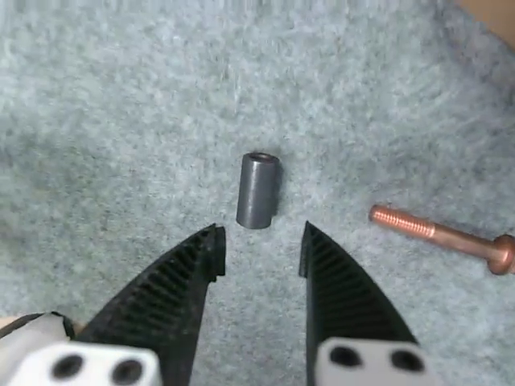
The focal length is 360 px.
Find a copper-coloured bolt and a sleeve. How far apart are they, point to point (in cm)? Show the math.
Copper-coloured bolt: at (442, 236), depth ≈ 17.3 cm
Sleeve: at (259, 190), depth ≈ 17.3 cm
Offset across the image ≈ 8.9 cm
Depth offset = 17.3 − 17.3 = 0.0 cm
Distance = √(offset across the image² + depth offset²) = √(8.9² + 0.0²) = 8.9 cm
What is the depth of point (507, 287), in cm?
18.8
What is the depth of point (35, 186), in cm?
19.1
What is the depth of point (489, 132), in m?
0.161
